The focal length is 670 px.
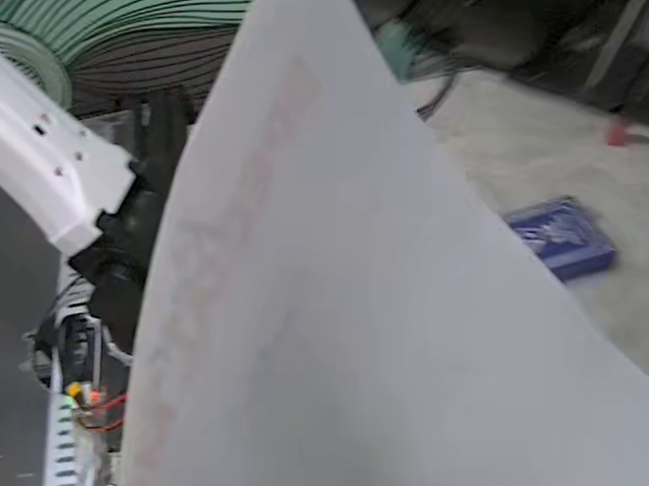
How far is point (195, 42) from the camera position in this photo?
707 millimetres

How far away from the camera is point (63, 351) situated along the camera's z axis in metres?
0.495

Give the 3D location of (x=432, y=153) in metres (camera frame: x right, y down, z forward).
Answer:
(0.018, -0.015, 0.144)

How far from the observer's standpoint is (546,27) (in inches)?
11.31

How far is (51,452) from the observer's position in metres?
0.466

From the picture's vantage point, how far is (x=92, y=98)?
716 mm

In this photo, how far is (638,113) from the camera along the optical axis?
0.300m

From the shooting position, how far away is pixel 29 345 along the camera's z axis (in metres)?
0.528

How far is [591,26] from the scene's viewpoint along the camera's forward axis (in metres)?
0.284

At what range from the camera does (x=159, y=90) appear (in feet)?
2.399
